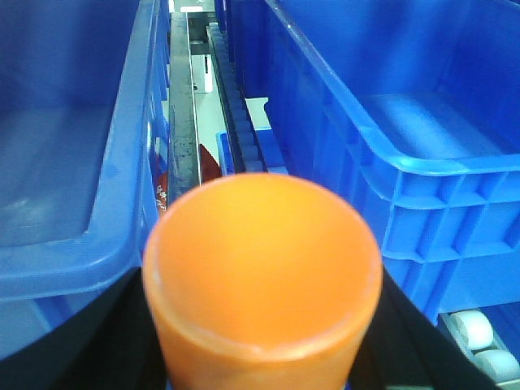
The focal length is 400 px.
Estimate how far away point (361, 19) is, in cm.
55.4
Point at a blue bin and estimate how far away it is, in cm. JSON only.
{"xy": [84, 84], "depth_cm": 54.4}
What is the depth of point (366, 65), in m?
0.597
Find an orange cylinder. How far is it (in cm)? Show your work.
Pixel: (262, 267)
Edges: (144, 281), (380, 281)
Apparent size = 380 - 144 = 236 px
Physical size ≈ 4.5 cm
Depth = focal length × physical size / apparent size = 400 × 4.5 / 236 = 7.6 cm
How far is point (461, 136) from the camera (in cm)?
55.0
